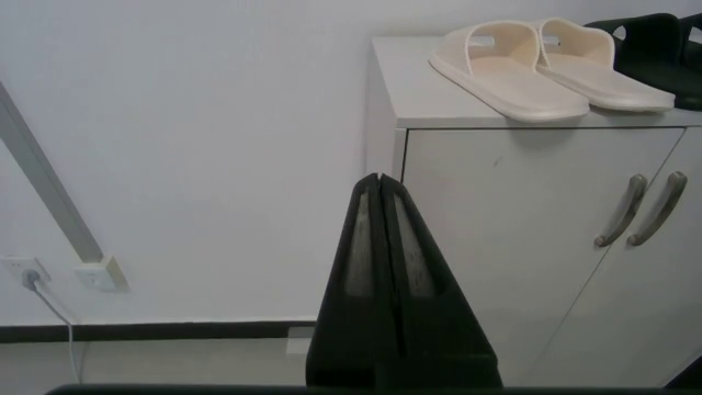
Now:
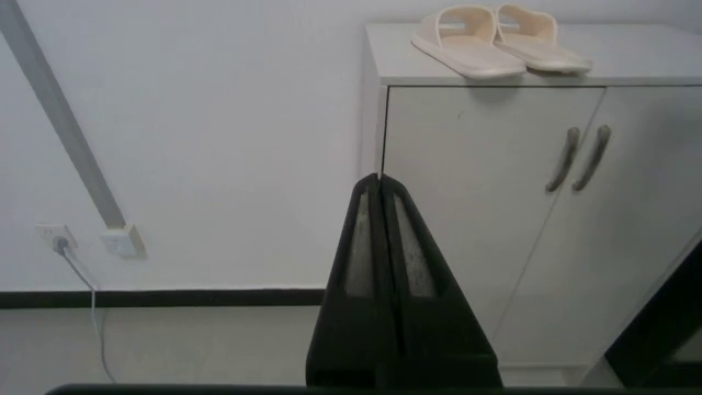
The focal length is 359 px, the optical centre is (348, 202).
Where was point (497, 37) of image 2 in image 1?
[540, 61]
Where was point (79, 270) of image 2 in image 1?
[53, 304]
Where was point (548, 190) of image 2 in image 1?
[599, 245]
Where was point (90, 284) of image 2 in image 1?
[66, 319]
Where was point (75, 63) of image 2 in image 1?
[33, 81]
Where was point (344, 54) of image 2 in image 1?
[348, 71]
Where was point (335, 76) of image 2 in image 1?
[336, 96]
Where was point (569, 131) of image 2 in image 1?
[633, 178]
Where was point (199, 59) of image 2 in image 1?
[178, 78]
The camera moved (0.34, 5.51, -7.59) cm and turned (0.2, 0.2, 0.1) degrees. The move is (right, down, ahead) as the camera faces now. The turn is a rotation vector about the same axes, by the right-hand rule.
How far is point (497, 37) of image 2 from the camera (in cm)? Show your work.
Match in image 1: (540, 61)
Lens distortion: small
Corrected for the turn = (540, 61) rotated by (-0.2, -0.2, -0.1) degrees = (538, 62)
Disparity in x = 538 - 497 = 41 px
Pixels from centre = 538 - 348 = 190 px
Depth = (focal length * move right - pixels from centre * move ahead) / disparity = (359 * 0.34 - 190 * (-7.59)) / 41 = (122.06 - (-1442.1)) / 41 = 1564.16 / 41 = 38.2 cm
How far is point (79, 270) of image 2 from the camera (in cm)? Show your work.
Match in image 1: (53, 304)
Lens distortion: small
Corrected for the turn = (53, 304) rotated by (-0.2, -0.2, -0.1) degrees = (51, 306)
Disparity in y = 306 - 270 = 36 px
Pixels from centre = 306 - 202 = 104 px
Depth = (focal length * move down - pixels from centre * move ahead) / disparity = (359 * 5.51 - 104 * (-7.59)) / 36 = (1978.09 - (-789.36)) / 36 = 2767.45 / 36 = 76.9 cm
